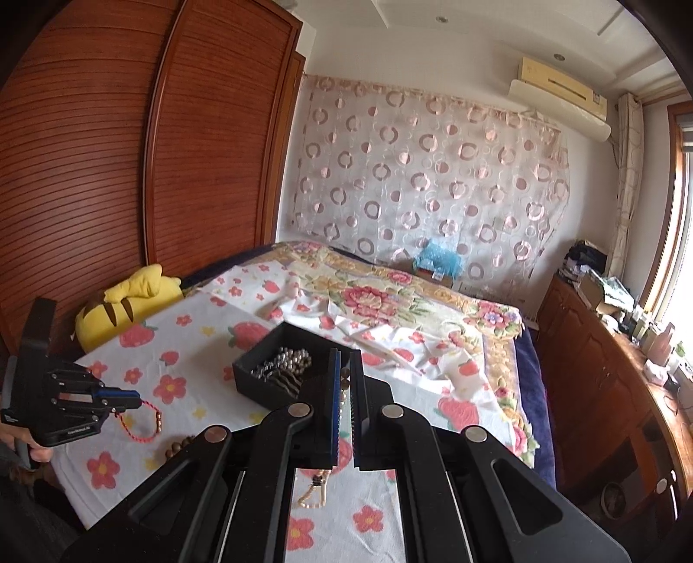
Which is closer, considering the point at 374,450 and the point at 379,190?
the point at 374,450

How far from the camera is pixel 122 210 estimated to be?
0.65 metres

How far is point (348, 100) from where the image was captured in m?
1.79

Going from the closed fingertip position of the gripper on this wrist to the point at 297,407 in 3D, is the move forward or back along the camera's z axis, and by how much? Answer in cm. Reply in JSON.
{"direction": "back", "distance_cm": 4.9}

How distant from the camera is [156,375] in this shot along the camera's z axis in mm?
317

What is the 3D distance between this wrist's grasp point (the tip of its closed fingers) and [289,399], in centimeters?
19.6

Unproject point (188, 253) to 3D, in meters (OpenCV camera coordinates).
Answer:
(-0.677, -0.164, 1.001)

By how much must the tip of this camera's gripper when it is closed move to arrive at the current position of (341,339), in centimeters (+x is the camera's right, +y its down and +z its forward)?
(-1.4, 12.8, 78.3)

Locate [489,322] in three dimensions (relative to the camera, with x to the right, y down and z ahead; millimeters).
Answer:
(715, 153, 1186)

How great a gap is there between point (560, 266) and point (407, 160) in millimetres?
1499

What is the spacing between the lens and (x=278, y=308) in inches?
35.84

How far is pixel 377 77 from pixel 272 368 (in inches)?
89.79

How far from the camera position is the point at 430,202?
1910 mm

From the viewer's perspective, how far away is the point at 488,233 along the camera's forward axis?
71.22 inches

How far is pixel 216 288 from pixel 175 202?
38.9 cm

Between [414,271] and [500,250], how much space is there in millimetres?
712

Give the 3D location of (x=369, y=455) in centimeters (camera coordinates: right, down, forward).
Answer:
(0.7, 4.7, 6.6)

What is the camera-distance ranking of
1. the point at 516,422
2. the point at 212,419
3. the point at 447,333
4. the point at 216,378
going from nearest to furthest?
the point at 212,419 → the point at 216,378 → the point at 516,422 → the point at 447,333

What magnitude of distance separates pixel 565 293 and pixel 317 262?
5.711 ft

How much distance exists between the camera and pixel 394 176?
75.77 inches

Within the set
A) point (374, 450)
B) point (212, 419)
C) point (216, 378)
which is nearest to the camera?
point (374, 450)

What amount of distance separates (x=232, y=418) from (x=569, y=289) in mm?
2052

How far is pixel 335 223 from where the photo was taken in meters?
2.25

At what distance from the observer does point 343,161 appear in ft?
6.62

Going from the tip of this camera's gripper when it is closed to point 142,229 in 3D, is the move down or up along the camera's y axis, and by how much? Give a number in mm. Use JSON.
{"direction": "up", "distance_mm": 270}

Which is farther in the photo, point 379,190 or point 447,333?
point 379,190

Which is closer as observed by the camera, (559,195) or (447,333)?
(447,333)
